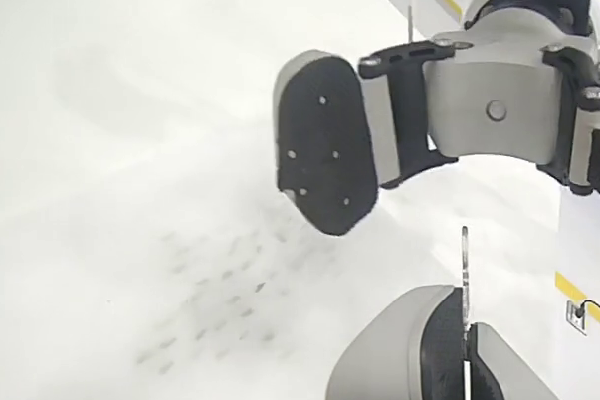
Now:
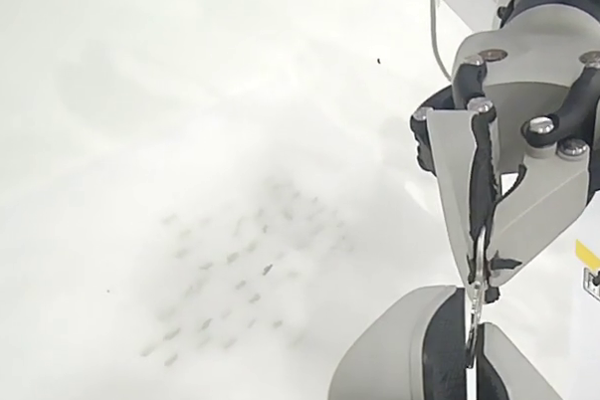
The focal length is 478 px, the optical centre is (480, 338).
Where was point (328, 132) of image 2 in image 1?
hidden
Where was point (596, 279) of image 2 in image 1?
[579, 311]
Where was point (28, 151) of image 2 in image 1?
[37, 169]
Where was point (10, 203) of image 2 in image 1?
[18, 216]
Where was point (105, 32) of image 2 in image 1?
[114, 62]
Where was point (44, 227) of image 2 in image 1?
[50, 240]
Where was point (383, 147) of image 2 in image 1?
hidden
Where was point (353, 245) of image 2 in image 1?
[343, 267]
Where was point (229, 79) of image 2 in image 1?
[229, 109]
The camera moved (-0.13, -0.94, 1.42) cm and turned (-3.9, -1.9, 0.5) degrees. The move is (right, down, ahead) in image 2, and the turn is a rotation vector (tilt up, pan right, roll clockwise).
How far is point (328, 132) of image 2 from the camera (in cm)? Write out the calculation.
In image 1: hidden, so can't triangulate
Depth by eye ≈ 34.3 cm
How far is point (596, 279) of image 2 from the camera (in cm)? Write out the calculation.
In image 1: (579, 311)
Lens distortion: small
With the camera's turn undone = (579, 311) rotated by (3.9, 1.9, -0.5) degrees = (596, 277)
Parallax in y = 277 - 279 = -2 px, too small to triangulate
Depth by eye ≈ 214.6 cm
